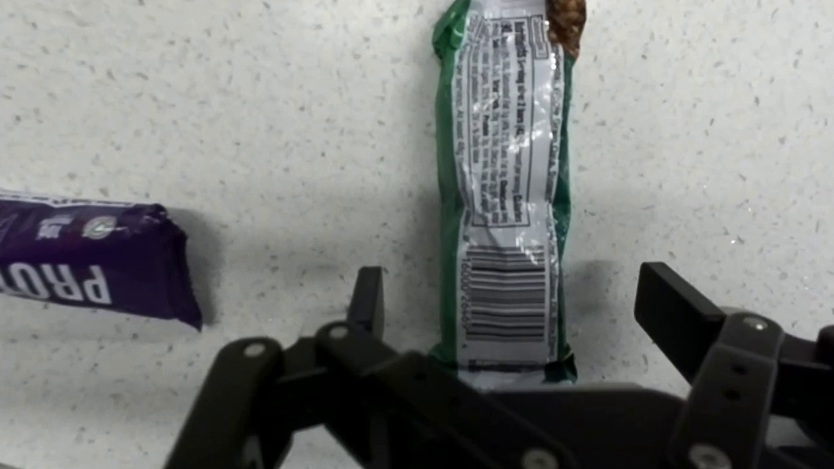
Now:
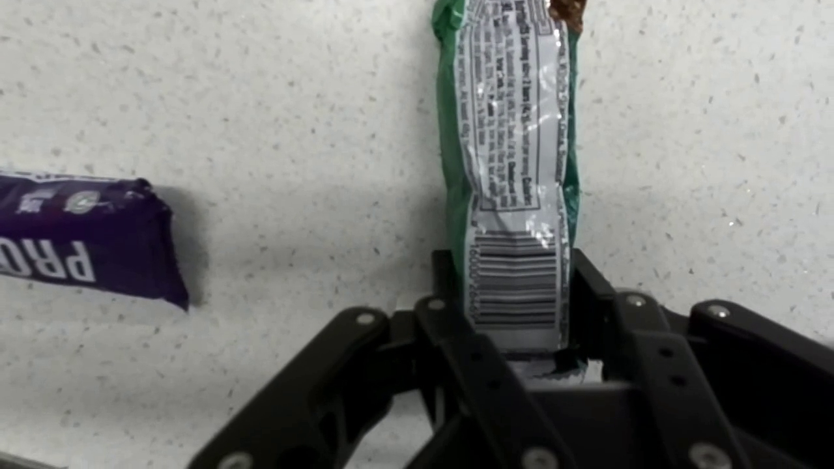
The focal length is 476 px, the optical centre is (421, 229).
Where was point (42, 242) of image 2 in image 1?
[60, 267]
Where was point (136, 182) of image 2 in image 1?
[152, 207]
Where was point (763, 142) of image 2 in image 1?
[764, 163]
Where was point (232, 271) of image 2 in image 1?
[244, 291]
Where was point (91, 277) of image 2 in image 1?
[107, 300]
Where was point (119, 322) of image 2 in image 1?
[133, 341]
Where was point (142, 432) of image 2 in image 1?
[155, 448]
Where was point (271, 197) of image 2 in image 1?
[282, 218]
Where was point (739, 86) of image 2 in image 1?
[739, 109]
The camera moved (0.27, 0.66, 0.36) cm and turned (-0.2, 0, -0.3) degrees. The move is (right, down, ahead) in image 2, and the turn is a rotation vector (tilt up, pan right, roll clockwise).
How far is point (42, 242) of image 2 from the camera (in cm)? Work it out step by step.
In image 1: (60, 267)
Lens distortion: small
With the camera's turn undone = (60, 267) rotated by (0.2, 0, 0.3) degrees = (60, 263)
Parallax in y = 263 - 242 = 21 px
Pixels from centre = 263 - 229 = 34 px
Depth = (focal length · move down - pixels from centre · move ahead) / parallax = (476 · 0.66 - 34 · 0.36) / 21 = (314.16 - 12.24) / 21 = 301.92 / 21 = 14.4 cm
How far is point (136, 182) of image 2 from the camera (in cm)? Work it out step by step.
In image 1: (152, 207)
Lens distortion: small
With the camera's turn undone = (152, 207) rotated by (0.2, 0, 0.3) degrees = (152, 204)
Parallax in y = 204 - 182 = 22 px
Pixels from centre = 204 - 229 = -25 px
Depth = (focal length · move down - pixels from centre · move ahead) / parallax = (476 · 0.66 - (-25) · 0.36) / 22 = (314.16 - (-9)) / 22 = 323.16 / 22 = 14.7 cm
